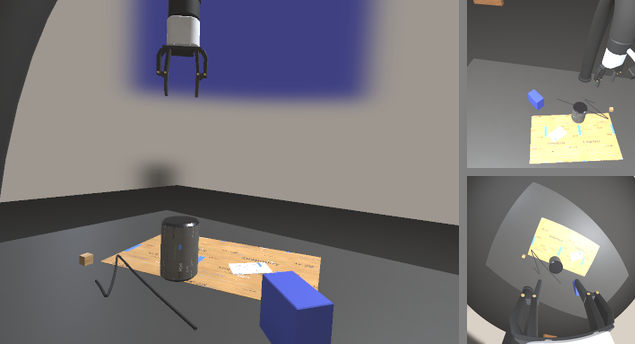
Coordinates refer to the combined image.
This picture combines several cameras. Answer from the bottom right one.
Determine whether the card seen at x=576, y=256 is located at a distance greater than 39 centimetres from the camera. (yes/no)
yes
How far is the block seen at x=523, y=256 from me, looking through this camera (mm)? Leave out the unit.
474
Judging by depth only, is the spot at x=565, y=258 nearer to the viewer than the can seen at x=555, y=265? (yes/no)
no
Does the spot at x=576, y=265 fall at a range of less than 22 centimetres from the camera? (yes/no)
no
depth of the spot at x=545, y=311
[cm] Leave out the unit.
148.7
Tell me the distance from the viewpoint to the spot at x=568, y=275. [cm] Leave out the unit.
54.3
